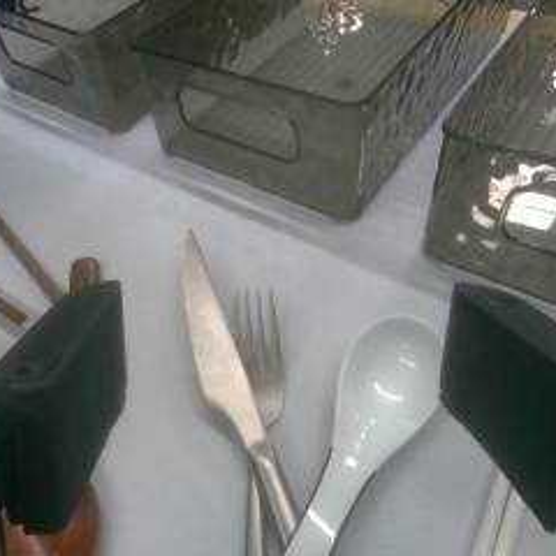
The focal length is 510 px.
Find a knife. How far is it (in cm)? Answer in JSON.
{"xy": [225, 388], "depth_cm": 21.6}
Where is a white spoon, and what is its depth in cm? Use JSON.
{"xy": [390, 369], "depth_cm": 21.2}
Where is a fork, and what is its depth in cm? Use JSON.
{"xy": [258, 330], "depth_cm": 24.8}
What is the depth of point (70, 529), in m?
0.184
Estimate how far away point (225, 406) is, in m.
0.211
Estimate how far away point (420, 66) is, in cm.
26.6
